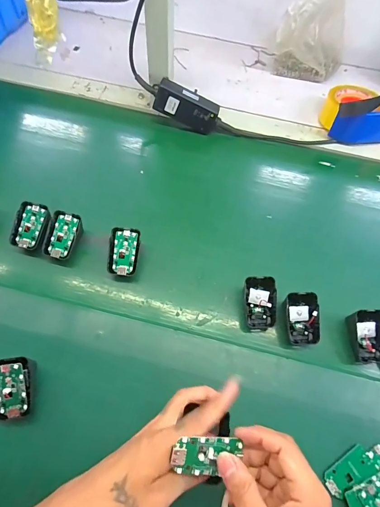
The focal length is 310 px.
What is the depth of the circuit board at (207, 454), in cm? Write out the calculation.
Edge pixels: (170, 456), (242, 456)
Actual size ≈ 6.2 cm
Size in the image = 242 - 170 = 72 px
Depth = focal length × actual size / size in the image = 310 × 6.2 / 72 = 26.7 cm
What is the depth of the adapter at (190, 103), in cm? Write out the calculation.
Edge pixels: (156, 89), (216, 123)
Actual size ≈ 12.4 cm
Size in the image = √((216 - 156)² + (123 - 89)²) = 69 px
Depth = focal length × actual size / size in the image = 310 × 12.4 / 69 = 55.7 cm
